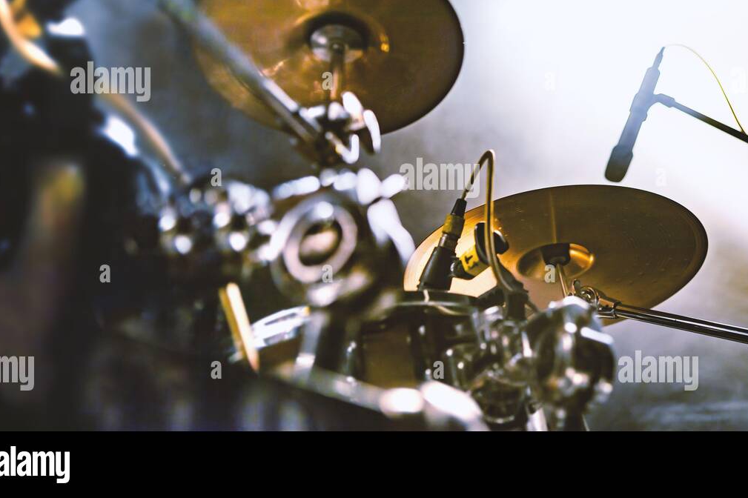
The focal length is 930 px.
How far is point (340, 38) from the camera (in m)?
1.221
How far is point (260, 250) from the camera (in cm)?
108.7
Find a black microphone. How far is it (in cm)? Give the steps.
Pixel: (633, 123)
Opposite edges: (611, 180), (663, 47)
Size in the image = sqrt((663 - 611)^2 + (180 - 47)^2) = 143 px
True size ≈ 20.0 cm
Distance from the camera = focal length * true size / size in the image = 930 * 20.0 / 143 = 130.1 cm
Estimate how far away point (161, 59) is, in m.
1.745
